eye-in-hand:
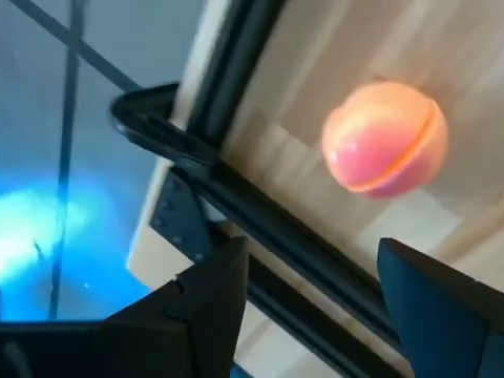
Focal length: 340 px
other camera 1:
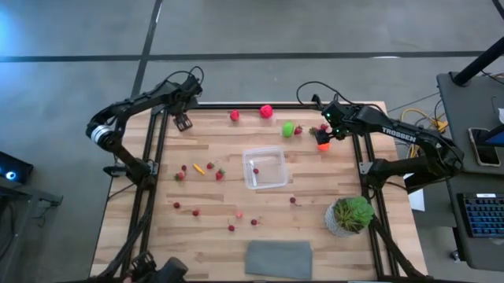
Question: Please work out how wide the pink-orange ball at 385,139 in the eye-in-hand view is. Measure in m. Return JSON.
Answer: {"value_m": 0.060}

